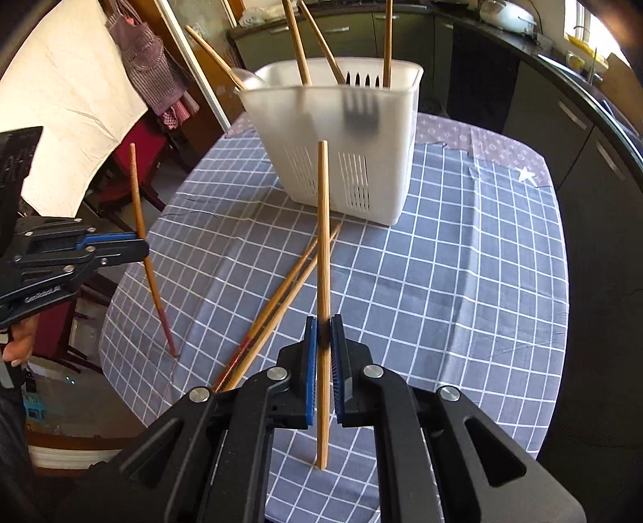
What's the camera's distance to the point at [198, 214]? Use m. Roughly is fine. 0.33 meters
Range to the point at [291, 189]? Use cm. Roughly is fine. 27 centimeters
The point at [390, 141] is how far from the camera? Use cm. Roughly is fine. 15 centimeters
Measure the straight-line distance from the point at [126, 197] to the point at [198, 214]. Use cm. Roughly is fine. 118 centimeters
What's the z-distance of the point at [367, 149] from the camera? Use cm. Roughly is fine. 17 centimeters
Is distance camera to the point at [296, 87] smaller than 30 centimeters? Yes
